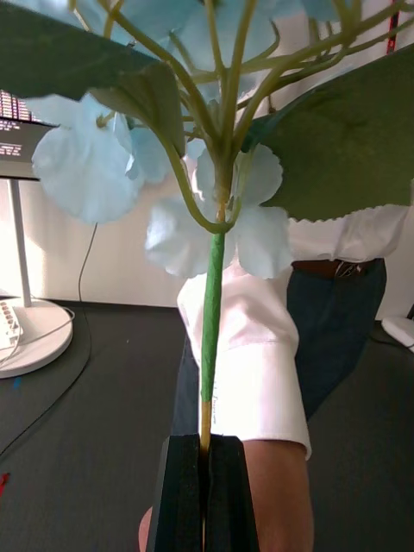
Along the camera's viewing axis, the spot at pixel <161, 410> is 140cm out.
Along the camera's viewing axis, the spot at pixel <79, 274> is 188cm out.
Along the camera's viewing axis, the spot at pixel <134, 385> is 149cm out.
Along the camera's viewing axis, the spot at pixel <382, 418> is 153cm out.
